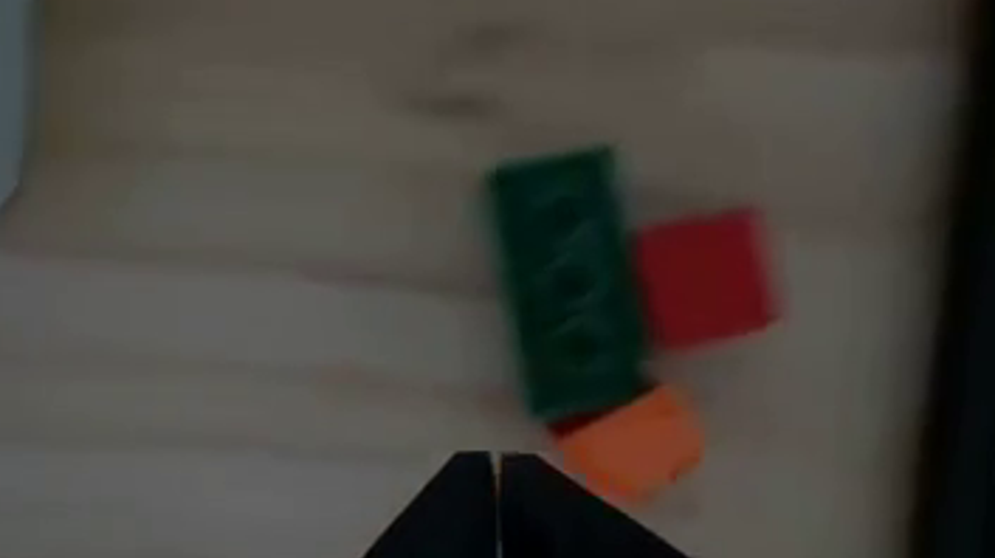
Input: Judging by the image, how wide do you think the green block seen at (553, 195) is? A rough figure will do. Answer in a sentence.
Output: Edge to edge, the green block seen at (553, 195) spans 0.03 m.
Input: Please tell me how long the green block seen at (553, 195) is. A rough figure will do. Answer in a sentence.
Output: From one end to the other, the green block seen at (553, 195) is roughly 0.06 m.
Input: Give the depth of the small orange block seen at (635, 449) relative to the camera. A rough figure will do. Answer in a sentence.
Output: Relative to the camera, the small orange block seen at (635, 449) sits at a depth of 0.22 m.
